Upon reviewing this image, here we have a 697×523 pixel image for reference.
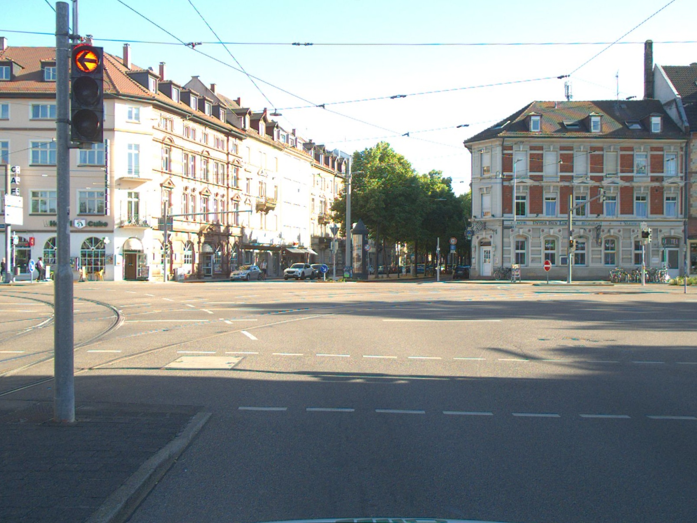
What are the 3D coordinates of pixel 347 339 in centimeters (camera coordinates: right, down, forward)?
(-2, 135, 1283)

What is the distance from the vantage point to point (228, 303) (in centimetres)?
2255

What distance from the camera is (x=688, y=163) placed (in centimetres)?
5787

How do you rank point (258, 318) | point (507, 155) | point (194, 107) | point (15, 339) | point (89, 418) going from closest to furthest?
point (89, 418) → point (15, 339) → point (258, 318) → point (507, 155) → point (194, 107)

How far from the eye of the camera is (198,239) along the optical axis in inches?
2647

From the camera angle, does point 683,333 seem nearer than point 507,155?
Yes

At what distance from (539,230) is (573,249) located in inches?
207

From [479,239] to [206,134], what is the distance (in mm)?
28577

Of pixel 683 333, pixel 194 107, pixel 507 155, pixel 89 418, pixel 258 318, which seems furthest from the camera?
pixel 194 107

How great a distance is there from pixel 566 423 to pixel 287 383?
3.25m

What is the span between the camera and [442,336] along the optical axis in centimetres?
1336

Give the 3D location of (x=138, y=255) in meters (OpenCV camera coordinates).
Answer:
(-17.53, -0.51, 58.79)

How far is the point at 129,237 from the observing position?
190ft

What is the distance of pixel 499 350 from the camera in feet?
38.0

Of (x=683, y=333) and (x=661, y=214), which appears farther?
(x=661, y=214)

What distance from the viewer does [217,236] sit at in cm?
7108

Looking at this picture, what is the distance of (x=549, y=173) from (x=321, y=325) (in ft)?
153

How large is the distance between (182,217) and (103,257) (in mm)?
8856

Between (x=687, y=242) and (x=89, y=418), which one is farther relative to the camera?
(x=687, y=242)

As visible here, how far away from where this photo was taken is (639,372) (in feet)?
32.0

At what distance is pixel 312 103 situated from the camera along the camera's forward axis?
18.7m

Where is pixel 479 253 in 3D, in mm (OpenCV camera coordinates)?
(11104, -625, 59523)

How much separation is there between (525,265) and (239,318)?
44470 mm
